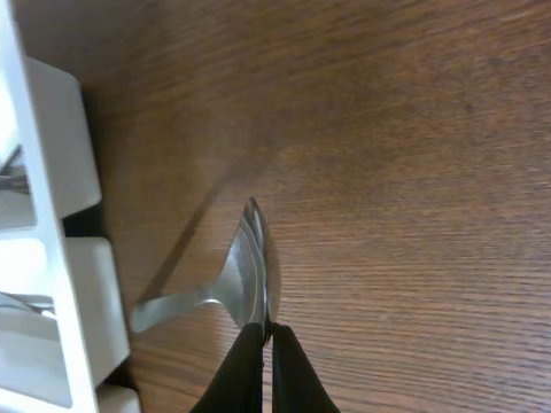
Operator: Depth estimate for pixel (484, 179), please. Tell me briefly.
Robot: The camera is 5.3 in from pixel (484, 179).
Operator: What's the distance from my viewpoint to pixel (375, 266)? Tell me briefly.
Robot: About 6.2 in from the camera.
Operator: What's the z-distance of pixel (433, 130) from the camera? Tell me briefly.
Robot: Estimated at 5.6 in.
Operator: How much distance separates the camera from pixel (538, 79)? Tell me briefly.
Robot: Roughly 4.9 in from the viewpoint.
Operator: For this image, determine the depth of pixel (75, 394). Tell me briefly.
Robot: The depth is 7.6 in.
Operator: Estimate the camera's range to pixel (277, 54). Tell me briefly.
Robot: The camera is 6.5 in from pixel (277, 54).
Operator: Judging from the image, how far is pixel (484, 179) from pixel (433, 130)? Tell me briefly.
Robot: Roughly 1.0 in.
